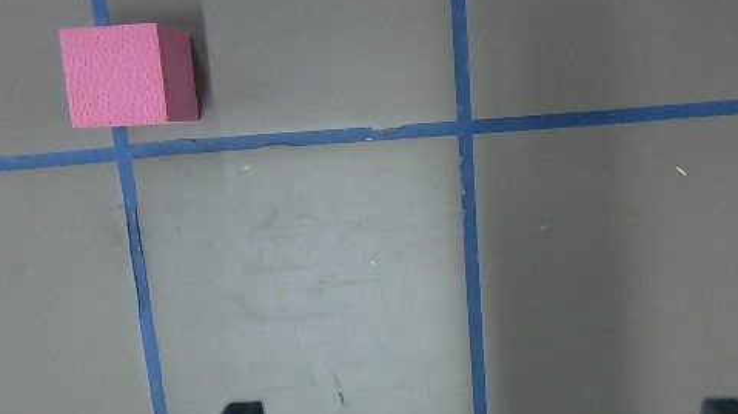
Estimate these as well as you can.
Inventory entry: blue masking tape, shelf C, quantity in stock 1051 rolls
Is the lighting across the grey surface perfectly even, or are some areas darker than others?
The lighting is uneven, with some areas of the surface darker than others.
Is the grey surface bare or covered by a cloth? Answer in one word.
Bare
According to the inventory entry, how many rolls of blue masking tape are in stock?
There are 1051 rolls of blue masking tape in stock.
How deep is the pinkish-red block at (127, 74) relative to the fingertips, in the gripper's pointing direction in m? Tell me briefly.
0.295 meters from the fingertips.
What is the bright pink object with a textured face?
It is a block shaped like a cube.
In this wrist-cam shot, is the pinkish-red block at (127, 74) on the left or the right side of the fingers? Tell me briefly.
Left, as far as I can tell.
